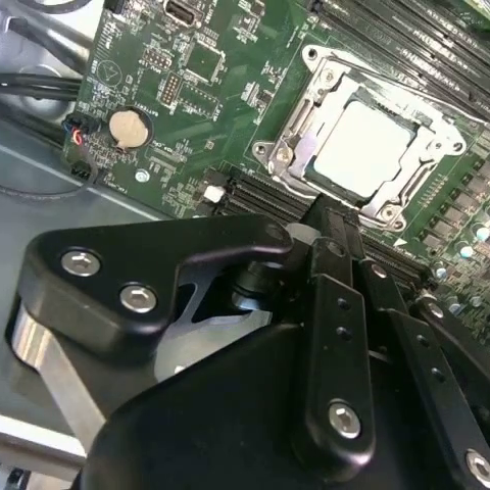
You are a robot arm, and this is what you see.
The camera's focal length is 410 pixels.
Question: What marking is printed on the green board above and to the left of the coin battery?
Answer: A small symbol inside a circle

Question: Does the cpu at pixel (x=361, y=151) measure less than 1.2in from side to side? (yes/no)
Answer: no

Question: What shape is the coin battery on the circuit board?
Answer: Round

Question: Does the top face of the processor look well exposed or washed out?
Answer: Washed out by bright light

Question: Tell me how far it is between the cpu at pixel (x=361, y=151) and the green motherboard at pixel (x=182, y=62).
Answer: Roughly 4.1in.

